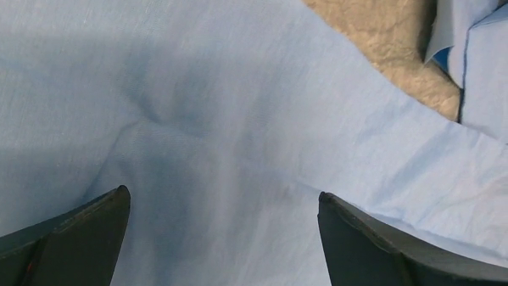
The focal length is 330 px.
- If you had to point to where the wrinkled cloth near (173, 75) isn't, would you point left or right of centre?
- Right
- Would a small pan to the right move the wrinkled cloth near (173, 75) closer to the edge of the picture?
- Yes
